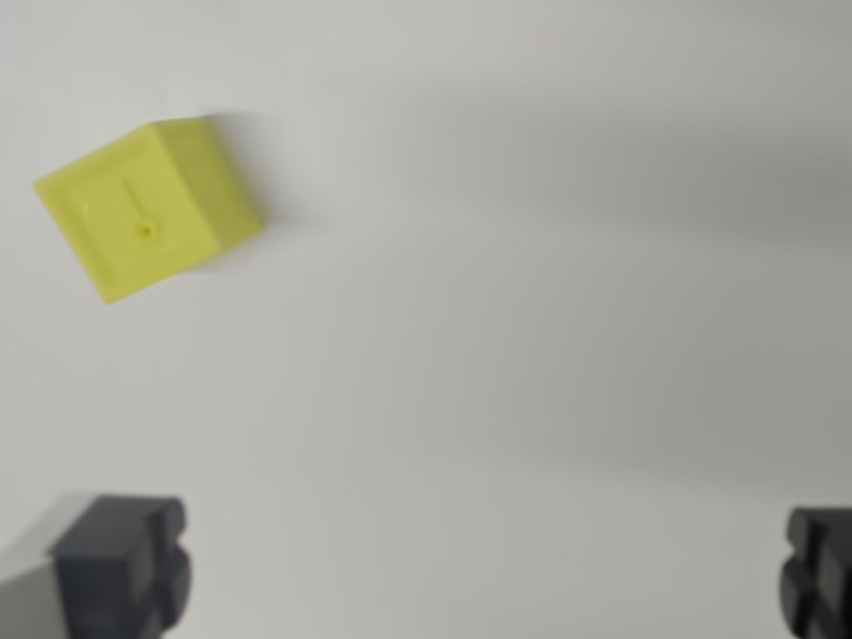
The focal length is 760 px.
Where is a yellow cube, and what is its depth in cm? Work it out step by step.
Position in the image: (155, 202)
Edge pixels: (72, 246), (229, 164)
Size in pixels = sqrt((229 - 72)**2 + (246 - 164)**2) = 177 px
Actual size ~ 7.2 cm
Distance from the camera = focal length * actual size / size in pixels = 760 * 7.2 / 177 = 30.9 cm
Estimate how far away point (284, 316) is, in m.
0.359
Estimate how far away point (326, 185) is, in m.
0.342
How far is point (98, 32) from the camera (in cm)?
32.5
